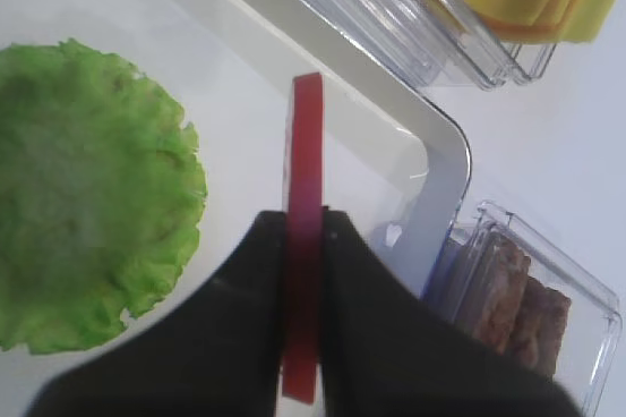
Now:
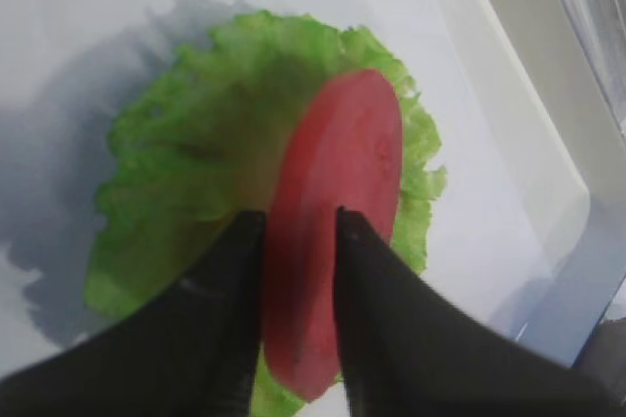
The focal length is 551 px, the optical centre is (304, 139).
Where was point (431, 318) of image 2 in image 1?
on the gripper
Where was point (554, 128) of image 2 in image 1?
[356, 92]
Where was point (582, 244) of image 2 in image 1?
[428, 185]
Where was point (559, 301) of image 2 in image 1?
[413, 238]
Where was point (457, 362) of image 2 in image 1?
on the gripper
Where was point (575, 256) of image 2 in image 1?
[424, 197]
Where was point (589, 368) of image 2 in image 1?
[435, 286]
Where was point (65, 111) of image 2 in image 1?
out of view
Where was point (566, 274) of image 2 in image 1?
[418, 214]
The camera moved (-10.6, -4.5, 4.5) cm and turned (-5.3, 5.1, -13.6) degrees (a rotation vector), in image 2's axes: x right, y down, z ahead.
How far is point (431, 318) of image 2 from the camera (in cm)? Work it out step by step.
Same point in image 1: it moves with the camera, so can't triangulate
Depth by eye: about 7.5 cm
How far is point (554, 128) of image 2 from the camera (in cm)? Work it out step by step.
Same point in image 1: (356, 92)
Lens distortion: small
Corrected for the turn = (356, 92) rotated by (5.3, -5.1, 13.6) degrees = (323, 49)
Parallax in x = 323 - 554 = -231 px
Pixels from centre = 323 - 304 = 19 px
Depth = (focal length * move right - pixels from centre * move ahead) / parallax = (551 * (-10.6) - 19 * 4.5) / (-231) = (-5840.6 - 85.5) / (-231) = -5926.1 / (-231) = 25.7 cm
